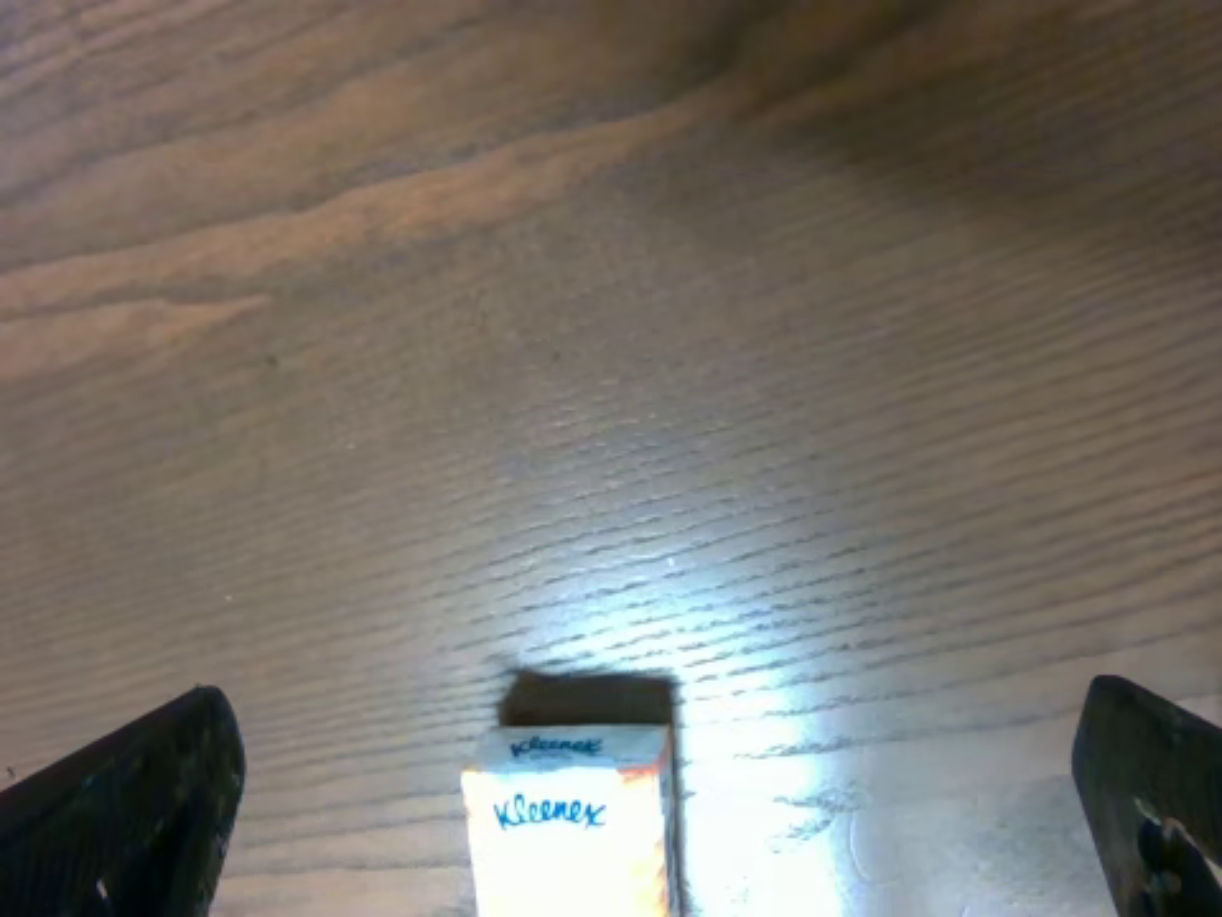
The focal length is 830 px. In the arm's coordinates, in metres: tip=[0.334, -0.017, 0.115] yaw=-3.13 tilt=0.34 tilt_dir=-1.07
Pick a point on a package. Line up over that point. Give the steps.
Package: pixel (568, 785)
Where the gripper would land: (723, 528)
Gap right in the image ≈ -0.036 m
Gap up in the image ≈ -0.064 m
Image right, in the arm's axes = (cos(yaw), sin(yaw)) = (cos(-3.13), sin(-3.13)) = (-1.000, -0.012)
Image up, in the arm's axes = (-sin(yaw), cos(yaw)) = (0.012, -1.000)
Move = gap right × image right + gap up × image up = -0.036 × (-1.000, -0.012) + (-0.064) × (0.012, -1.000) = (0.035, 0.064) m
Target = tip + move = (0.334, -0.017) + (0.035, 0.064) = (0.369, 0.047) m
Length of the move = √(0.035² + 0.064²) = 0.073 m
Lined up before moving (within 0.02 m)? 0.073 ≥ 0.02, so no
